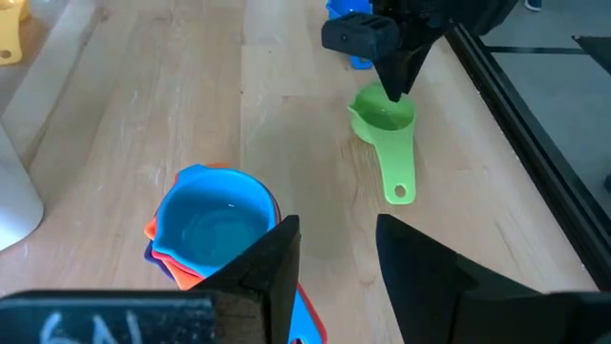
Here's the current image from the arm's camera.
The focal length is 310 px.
From the camera's point of view, is the spot at pixel (276, 82) more than 60 centimeters away?
No.
From the camera's point of view, is the spot at pixel (586, 243) more than 40 centimeters away?
No.
From the camera's point of view, is the spot at pixel (576, 126) more than 83 centimeters away?
Yes.
From the camera's point of view, is the spot at pixel (533, 103) more than 220 centimeters away?
No.
From the camera's point of view, is the spot at pixel (401, 186) more than 12 centimeters away?
Yes.
